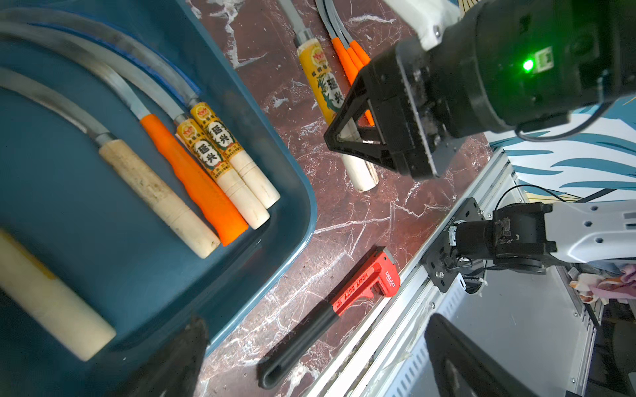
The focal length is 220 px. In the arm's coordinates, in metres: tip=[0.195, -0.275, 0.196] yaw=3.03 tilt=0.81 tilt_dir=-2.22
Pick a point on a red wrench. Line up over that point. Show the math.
Red wrench: at (364, 285)
Spot straight below the gripper: (253, 284)
Gap right in the picture ≈ 0.161 m
Gap up in the picture ≈ -0.020 m
Picture right, in the arm's axes = (cos(yaw), sin(yaw)) = (cos(3.03), sin(3.03)) = (-0.994, 0.111)
Picture up, in the arm's axes = (-sin(yaw), cos(yaw)) = (-0.111, -0.994)
Move = gap right · picture right + gap up · picture up = 0.161 · (-0.994, 0.111) + (-0.020) · (-0.111, -0.994) = (-0.158, 0.038) m
Goal = tip + move = (0.195, -0.275) + (-0.158, 0.038) = (0.037, -0.237) m
Length of the move = √((-0.158)² + 0.038²) = 0.163 m
Lined up before moving (within 0.02 m)? 0.163 ≥ 0.02, so no
